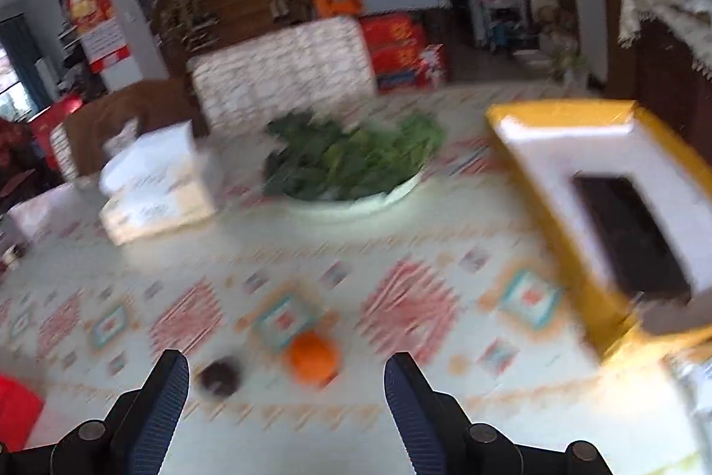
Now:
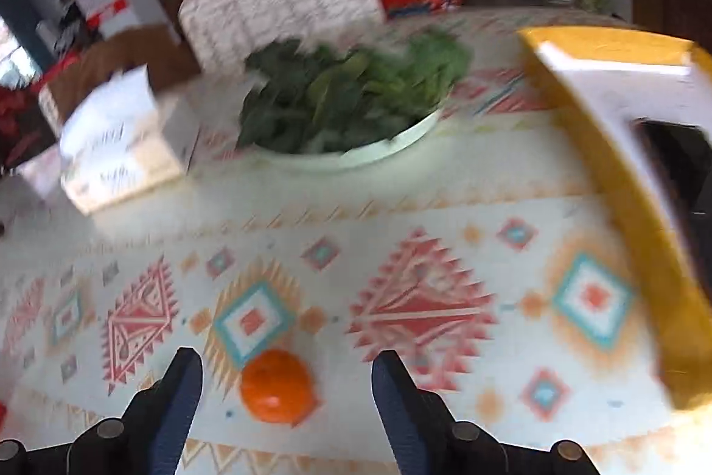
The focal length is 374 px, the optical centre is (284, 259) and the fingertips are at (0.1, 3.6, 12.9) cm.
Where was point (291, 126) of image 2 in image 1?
[310, 182]
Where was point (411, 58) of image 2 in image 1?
[401, 132]
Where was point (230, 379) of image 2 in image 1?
[270, 361]
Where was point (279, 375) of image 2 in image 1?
[308, 355]
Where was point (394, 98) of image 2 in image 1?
[388, 163]
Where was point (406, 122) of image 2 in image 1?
[397, 181]
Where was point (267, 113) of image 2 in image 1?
[291, 172]
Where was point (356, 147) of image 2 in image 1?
[360, 198]
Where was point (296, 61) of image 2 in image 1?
[312, 130]
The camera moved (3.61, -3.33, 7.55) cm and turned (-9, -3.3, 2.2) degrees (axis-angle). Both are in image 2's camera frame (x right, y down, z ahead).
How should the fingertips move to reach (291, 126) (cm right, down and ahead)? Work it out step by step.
In image 1: (310, 182)
Lens distortion: small
Without the rotation = (310, 182) rotated by (9, 3.3, -2.2) degrees = (329, 116)
Shift in x = 329 - 291 = 38 px
Pixels from centre = 329 - 284 = 45 px
Depth = (focal length * move right - pixels from centre * move ahead) / shift = (374 * 3.61 - 45 * 7.55) / 38 = (1350.14 - 339.75) / 38 = 1010.39 / 38 = 26.6 cm
Right of the camera: about 0.5 cm
Down from the camera: about -9.9 cm
Offset = (right, down, depth) - fingertips = (0.5, -9.9, 26.6) - (0.1, 3.6, 12.9) = (0.4, -13.5, 13.7) cm
Is that point where the fingertips would close? no
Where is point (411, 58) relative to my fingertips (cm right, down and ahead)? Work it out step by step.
In image 1: (401, 132)
Lens distortion: too large to triangulate
Depth by eye: about 22.0 cm
Right of the camera: about 8.7 cm
Down from the camera: about -13.8 cm
Offset = (right, down, depth) - fingertips = (8.7, -13.8, 22.0) - (0.1, 3.6, 12.9) = (8.6, -17.4, 9.1) cm
Is that point where the fingertips would close? no
